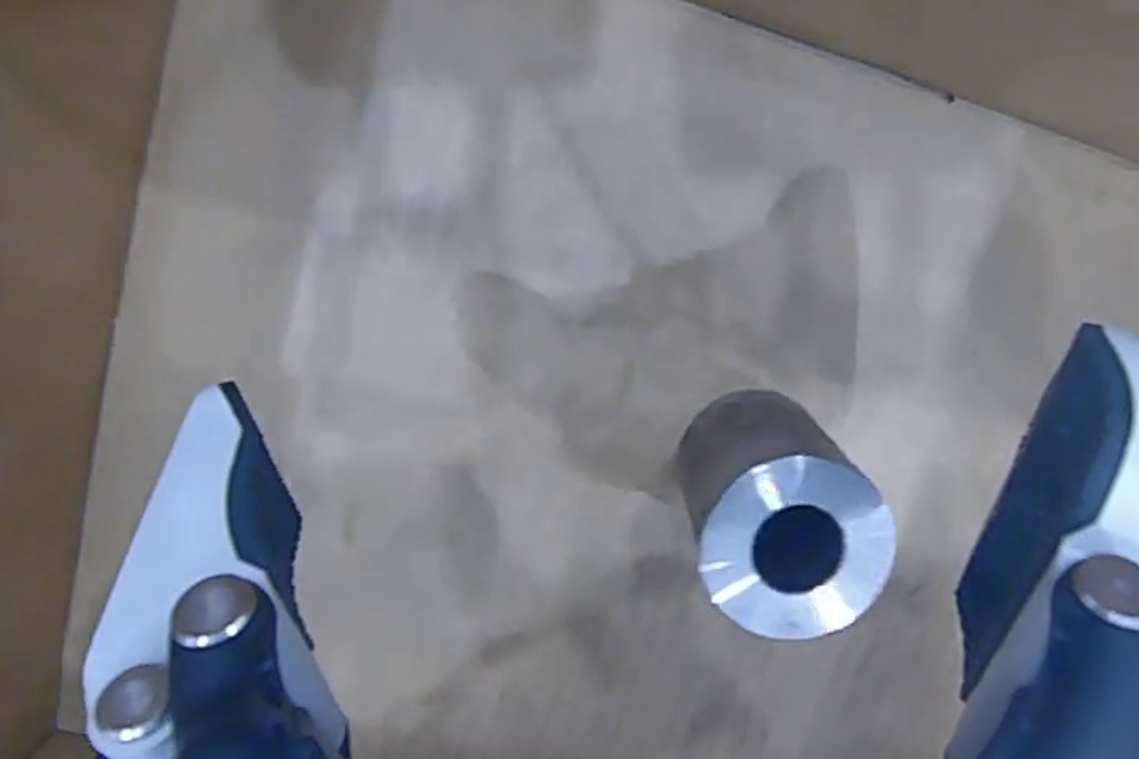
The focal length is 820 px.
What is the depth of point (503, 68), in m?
0.184
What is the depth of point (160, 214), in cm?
18.5
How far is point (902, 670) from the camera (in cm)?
22.0
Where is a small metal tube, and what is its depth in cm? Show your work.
Location: (793, 547)
Opposite edges: (704, 585), (843, 456)
Size in pixels = √((843 − 704)² + (585 − 456)²) = 190 px
True size ≈ 3.6 cm
Depth = focal length × true size / size in pixels = 820 × 3.6 / 190 = 15.5 cm
